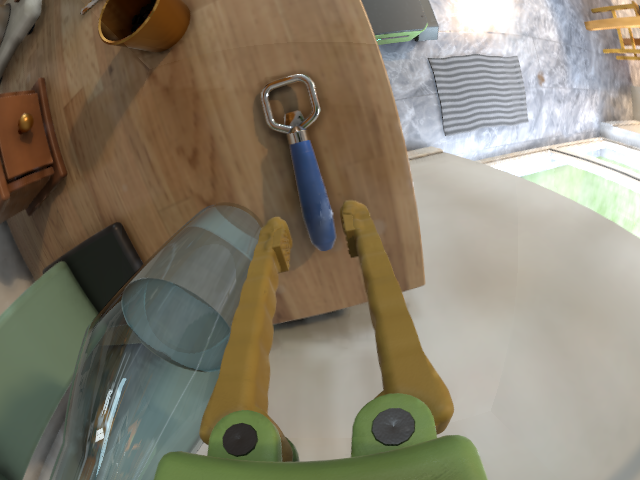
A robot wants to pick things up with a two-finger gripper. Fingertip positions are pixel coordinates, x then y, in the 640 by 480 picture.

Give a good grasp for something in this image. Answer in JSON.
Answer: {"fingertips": [[279, 170], [331, 156]]}

